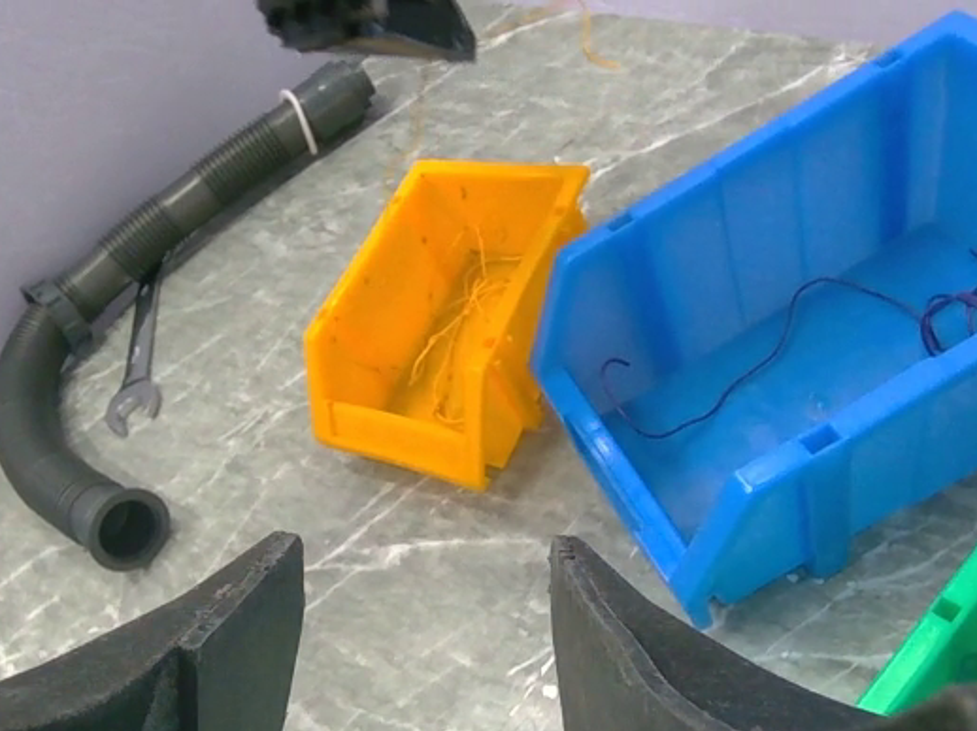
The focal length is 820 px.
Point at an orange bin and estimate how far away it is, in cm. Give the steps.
Location: (419, 334)
Edge pixels: (403, 466), (472, 163)
Size in pixels = √((472 − 403)² + (466 − 163)²) = 311 px
Physical size ≈ 18.5 cm
Distance from the camera = focal length × physical size ÷ size in pixels = 820 × 18.5 ÷ 311 = 48.8 cm
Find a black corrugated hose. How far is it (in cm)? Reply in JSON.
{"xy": [114, 519], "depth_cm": 51.1}
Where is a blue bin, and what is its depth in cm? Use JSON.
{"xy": [970, 170], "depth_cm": 38.1}
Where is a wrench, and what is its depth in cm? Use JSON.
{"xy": [136, 396], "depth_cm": 62.2}
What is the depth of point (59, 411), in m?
0.651
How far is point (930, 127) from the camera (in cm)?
38.0
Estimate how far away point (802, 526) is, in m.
0.322
